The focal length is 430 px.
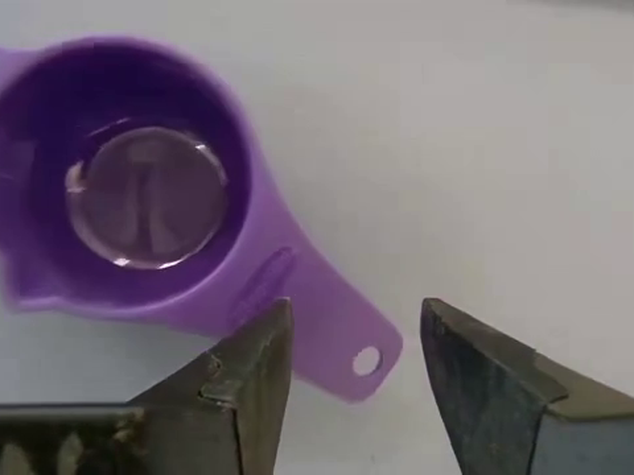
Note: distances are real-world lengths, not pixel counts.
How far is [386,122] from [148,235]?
108 mm

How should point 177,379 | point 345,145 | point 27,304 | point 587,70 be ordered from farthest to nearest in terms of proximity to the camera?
point 587,70
point 345,145
point 27,304
point 177,379

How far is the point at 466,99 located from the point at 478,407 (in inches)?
6.07

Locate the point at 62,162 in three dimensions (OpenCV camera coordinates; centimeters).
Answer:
(-8.3, -2.4, 13.9)

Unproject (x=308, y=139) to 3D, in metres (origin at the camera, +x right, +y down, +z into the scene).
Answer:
(-0.004, -0.041, 0.179)

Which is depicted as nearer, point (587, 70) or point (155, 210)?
point (155, 210)

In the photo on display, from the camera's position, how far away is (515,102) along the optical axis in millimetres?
196

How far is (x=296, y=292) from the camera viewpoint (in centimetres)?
13.5

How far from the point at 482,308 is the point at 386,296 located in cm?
4.5

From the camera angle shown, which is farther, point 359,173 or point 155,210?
point 359,173

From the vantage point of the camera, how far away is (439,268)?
0.187m

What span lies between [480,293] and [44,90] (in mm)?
178

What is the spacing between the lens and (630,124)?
0.206 meters

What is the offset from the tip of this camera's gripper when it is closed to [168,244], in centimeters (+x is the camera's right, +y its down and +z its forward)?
(-6.4, -1.8, 4.4)

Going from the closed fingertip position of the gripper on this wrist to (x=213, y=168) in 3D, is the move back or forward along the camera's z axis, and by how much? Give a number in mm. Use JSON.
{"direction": "forward", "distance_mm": 47}

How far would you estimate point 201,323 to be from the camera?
4.79 inches

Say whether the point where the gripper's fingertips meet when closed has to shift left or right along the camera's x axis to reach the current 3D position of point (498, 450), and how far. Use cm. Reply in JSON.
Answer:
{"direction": "right", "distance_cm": 1.9}

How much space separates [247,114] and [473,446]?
0.144m

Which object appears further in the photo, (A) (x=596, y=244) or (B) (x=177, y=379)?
(A) (x=596, y=244)

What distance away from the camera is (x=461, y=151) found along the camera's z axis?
0.191m

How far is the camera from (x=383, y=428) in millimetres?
179

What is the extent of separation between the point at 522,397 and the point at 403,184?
5.21 inches

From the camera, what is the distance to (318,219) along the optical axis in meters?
0.178

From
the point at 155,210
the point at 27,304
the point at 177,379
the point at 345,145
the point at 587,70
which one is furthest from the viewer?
the point at 587,70

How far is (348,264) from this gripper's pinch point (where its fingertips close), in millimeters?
71

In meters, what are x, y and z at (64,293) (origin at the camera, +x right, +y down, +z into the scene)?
(-0.072, 0.016, 0.121)

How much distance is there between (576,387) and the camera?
62 mm
